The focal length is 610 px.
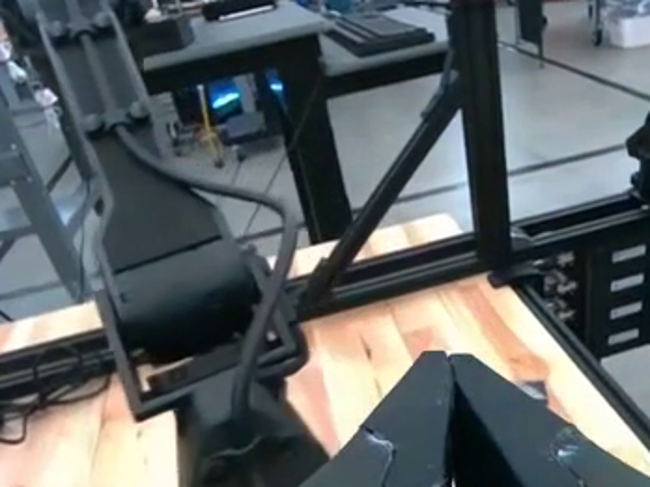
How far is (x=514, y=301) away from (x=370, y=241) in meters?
0.268

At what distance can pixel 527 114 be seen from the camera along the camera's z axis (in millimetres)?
3891

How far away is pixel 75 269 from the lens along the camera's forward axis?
8.086 feet

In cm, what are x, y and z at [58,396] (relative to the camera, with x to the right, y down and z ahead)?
(-29.2, 17.1, 70.0)

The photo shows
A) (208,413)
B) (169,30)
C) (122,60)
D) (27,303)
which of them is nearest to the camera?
(208,413)

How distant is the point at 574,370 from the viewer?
548mm

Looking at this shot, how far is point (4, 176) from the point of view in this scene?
7.190 feet

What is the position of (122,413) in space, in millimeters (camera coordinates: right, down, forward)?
(-210, 179, 656)

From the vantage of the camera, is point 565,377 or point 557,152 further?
point 557,152

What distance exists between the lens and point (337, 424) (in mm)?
562

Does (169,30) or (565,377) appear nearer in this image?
(565,377)

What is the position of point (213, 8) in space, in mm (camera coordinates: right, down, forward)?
(-276, -598, 1619)

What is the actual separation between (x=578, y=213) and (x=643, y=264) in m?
0.109

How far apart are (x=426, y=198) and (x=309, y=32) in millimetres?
1858

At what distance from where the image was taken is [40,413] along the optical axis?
691 mm

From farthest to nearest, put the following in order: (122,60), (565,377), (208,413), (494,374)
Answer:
(565,377)
(122,60)
(208,413)
(494,374)

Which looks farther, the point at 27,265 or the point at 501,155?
the point at 27,265

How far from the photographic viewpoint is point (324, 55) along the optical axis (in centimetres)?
140.1

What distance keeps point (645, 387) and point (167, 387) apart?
1.524 metres

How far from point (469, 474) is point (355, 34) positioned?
1452 mm

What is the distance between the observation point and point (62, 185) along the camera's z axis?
8.714 feet

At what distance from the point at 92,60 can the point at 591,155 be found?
3164 mm

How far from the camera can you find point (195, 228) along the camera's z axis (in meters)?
0.315
